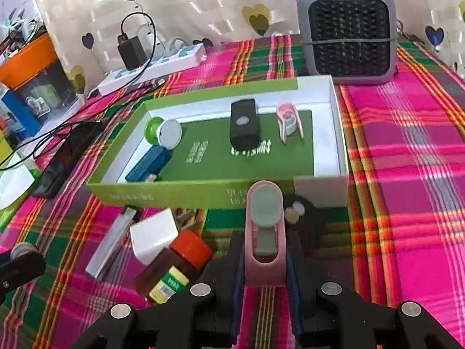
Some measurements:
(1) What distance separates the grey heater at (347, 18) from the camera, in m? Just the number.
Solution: 0.245
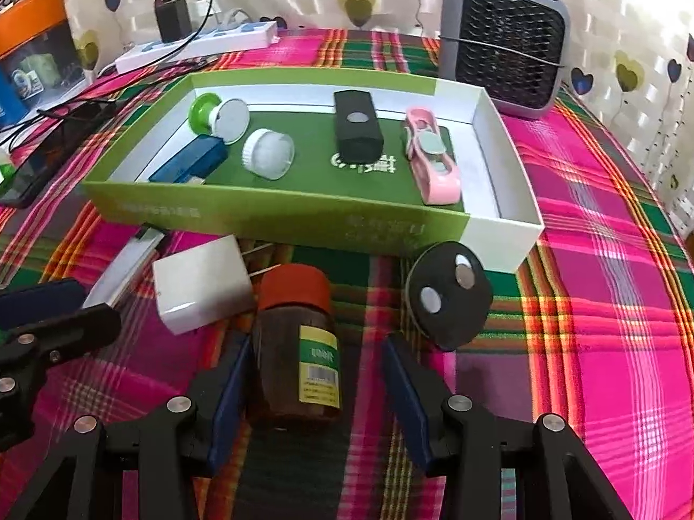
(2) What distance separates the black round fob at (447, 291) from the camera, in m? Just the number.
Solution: 0.119
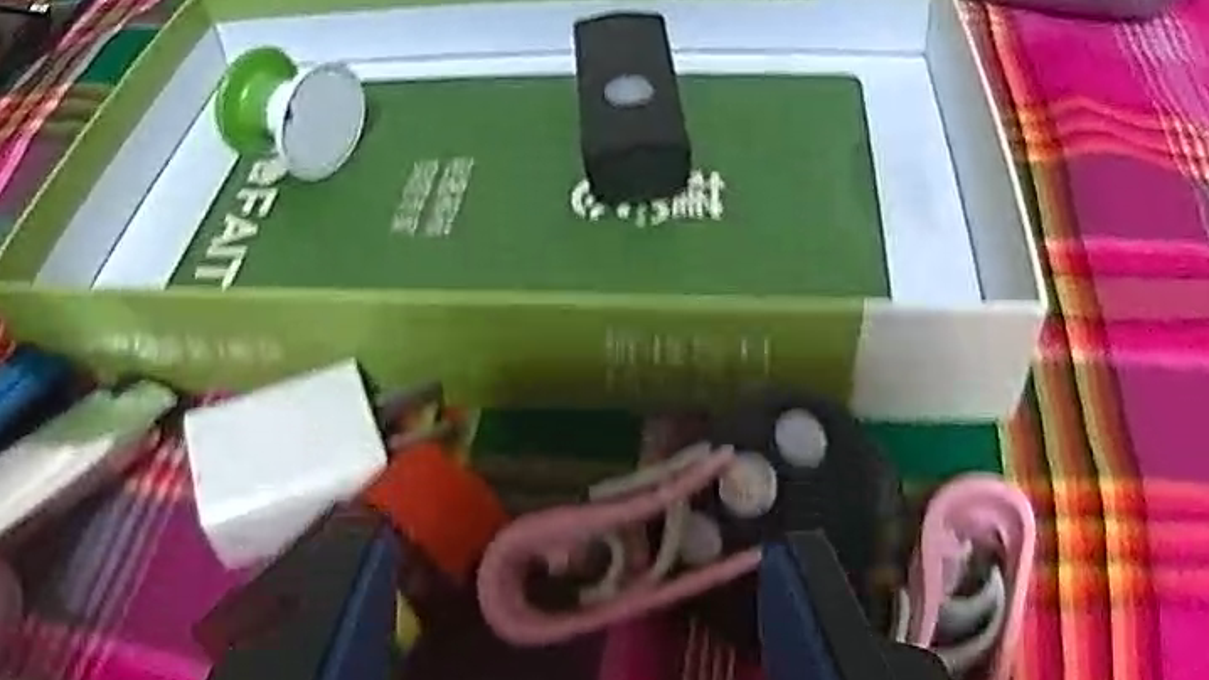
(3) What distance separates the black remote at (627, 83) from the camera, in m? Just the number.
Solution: 0.270
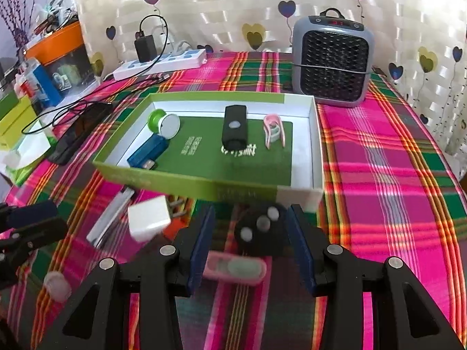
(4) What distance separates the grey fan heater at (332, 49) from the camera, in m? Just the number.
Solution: 0.237
